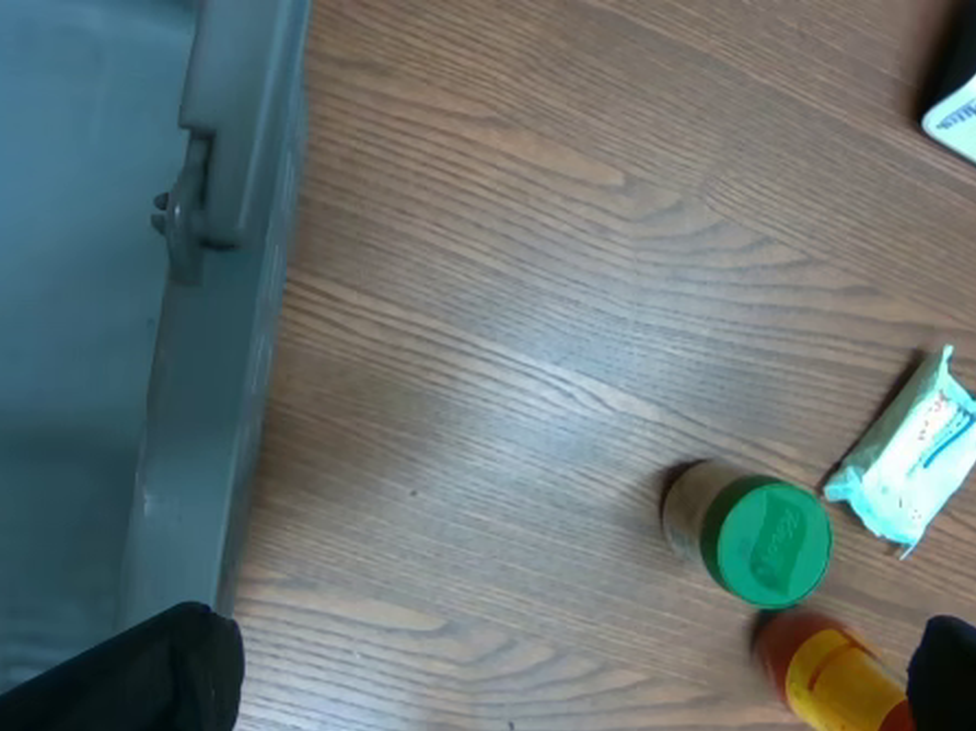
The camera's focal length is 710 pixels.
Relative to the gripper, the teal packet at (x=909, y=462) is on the right.
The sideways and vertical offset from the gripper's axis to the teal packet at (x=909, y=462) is 8.3 in to the right and 6.3 in down.
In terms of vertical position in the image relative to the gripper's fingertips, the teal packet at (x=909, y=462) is further up.
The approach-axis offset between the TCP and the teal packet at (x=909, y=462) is 12.1 in.
